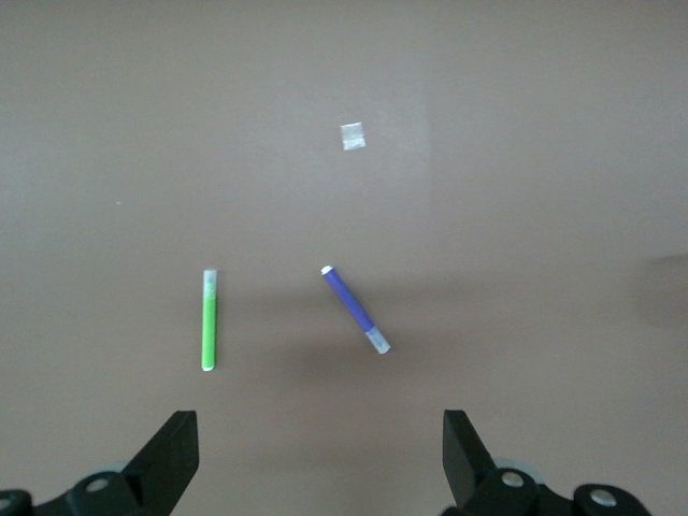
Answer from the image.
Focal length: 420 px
**Question:** What distance separates pixel [621, 244] from the camera?
**Answer:** 515 millimetres

**Question:** How far does the camera sit from pixel [392, 87]?
**Answer:** 497 millimetres

**Question:** Distance between pixel [392, 87] and pixel [621, 244] please
**Answer:** 344 millimetres

